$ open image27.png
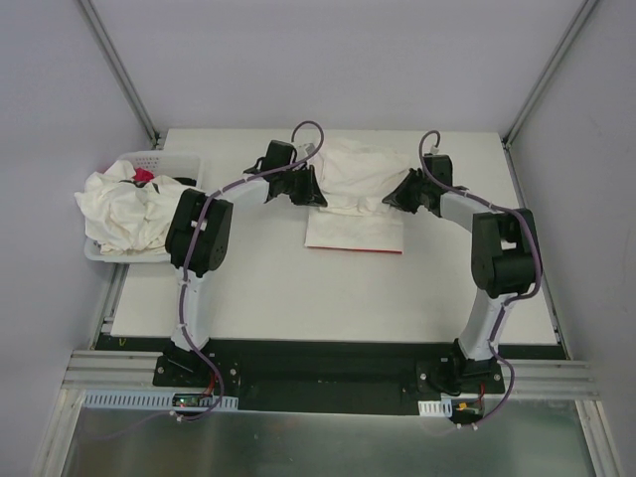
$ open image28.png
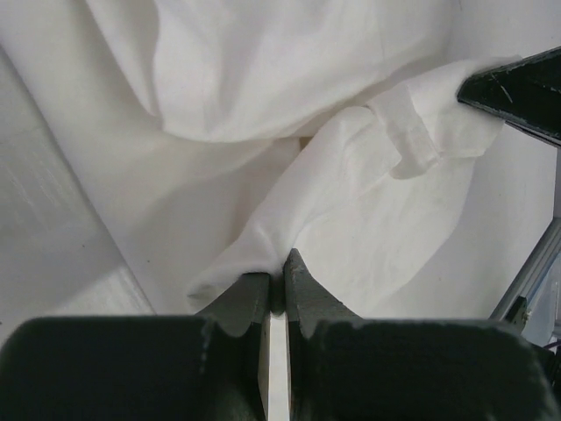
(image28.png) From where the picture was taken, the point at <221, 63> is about 14 cm away.
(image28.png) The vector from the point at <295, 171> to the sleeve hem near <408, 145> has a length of 9 cm.
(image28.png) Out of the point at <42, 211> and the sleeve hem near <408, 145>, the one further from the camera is the sleeve hem near <408, 145>.
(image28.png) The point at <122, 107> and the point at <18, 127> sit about 3 cm from each other.
